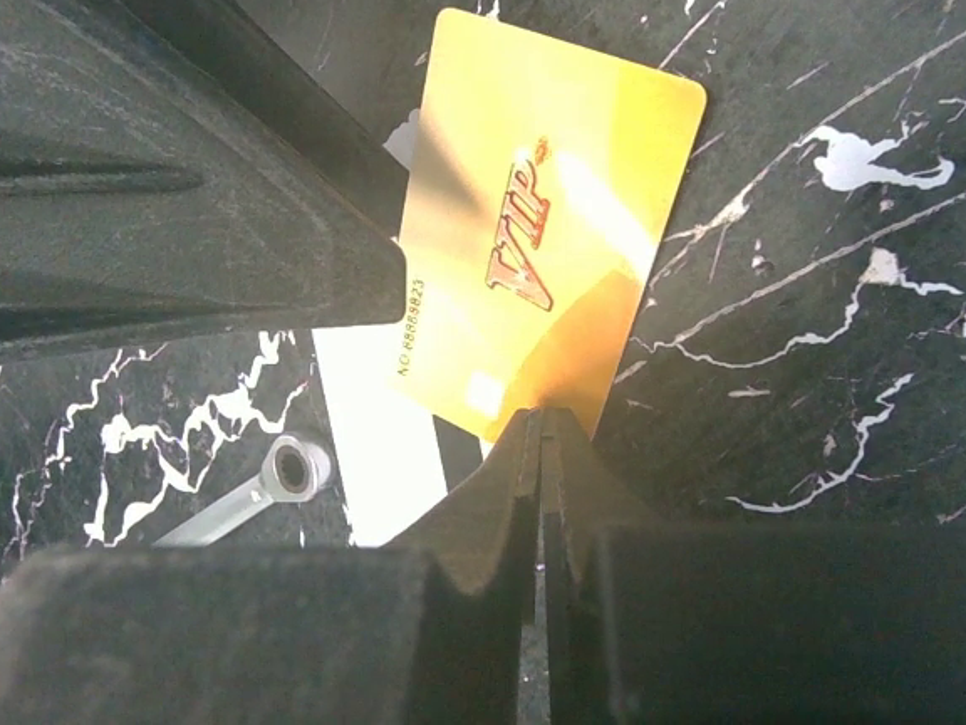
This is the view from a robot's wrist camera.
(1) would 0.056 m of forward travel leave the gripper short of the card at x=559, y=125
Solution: No.
